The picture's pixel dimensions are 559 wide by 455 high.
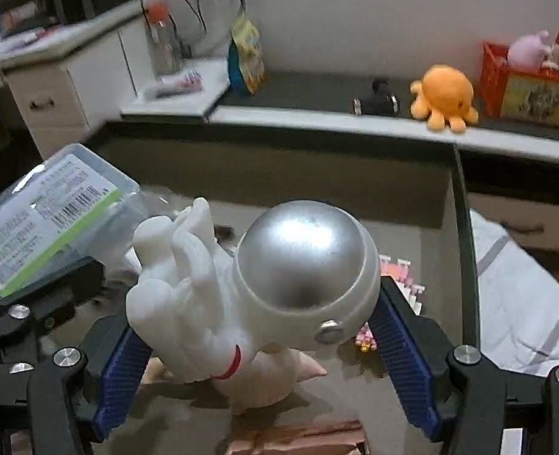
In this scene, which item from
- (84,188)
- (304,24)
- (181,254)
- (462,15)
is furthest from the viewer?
(304,24)

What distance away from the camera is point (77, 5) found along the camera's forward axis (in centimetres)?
85.2

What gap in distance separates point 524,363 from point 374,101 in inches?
34.33

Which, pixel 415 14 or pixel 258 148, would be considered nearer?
pixel 258 148

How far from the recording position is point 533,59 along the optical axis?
30.74 inches

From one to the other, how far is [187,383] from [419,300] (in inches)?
5.25

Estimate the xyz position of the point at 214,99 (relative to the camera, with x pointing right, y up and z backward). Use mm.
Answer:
(-188, 369, -1039)

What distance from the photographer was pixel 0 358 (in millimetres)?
92

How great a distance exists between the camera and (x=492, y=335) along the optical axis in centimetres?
18.1

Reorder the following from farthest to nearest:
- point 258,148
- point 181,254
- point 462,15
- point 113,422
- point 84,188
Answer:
point 462,15 > point 258,148 > point 84,188 > point 181,254 > point 113,422

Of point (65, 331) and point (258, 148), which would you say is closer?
point (65, 331)

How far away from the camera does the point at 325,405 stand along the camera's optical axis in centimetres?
16.6

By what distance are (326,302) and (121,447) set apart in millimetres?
141

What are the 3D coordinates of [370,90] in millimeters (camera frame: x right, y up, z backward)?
(276, 401, -1045)

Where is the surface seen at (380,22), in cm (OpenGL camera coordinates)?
(31.9, 61.7, -99.8)

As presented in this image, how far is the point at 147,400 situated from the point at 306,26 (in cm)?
116.6

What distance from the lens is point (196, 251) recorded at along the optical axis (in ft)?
0.31

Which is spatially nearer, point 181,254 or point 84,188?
point 181,254

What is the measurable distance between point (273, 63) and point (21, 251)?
1.22 m

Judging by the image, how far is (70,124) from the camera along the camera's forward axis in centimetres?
92.4

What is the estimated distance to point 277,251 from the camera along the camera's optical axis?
0.10 m

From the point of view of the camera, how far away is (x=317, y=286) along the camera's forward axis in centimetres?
9.2

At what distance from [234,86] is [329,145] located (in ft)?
3.10
